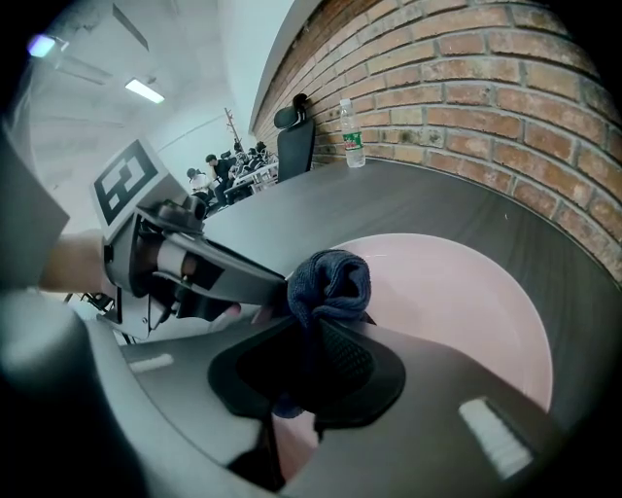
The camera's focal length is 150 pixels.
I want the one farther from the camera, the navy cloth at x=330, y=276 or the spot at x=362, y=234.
spot at x=362, y=234
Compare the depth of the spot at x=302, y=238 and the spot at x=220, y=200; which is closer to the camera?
spot at x=302, y=238
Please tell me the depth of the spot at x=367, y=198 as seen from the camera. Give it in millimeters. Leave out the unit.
292
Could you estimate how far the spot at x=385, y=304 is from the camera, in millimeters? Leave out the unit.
126
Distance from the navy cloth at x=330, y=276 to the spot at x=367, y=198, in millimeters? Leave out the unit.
245
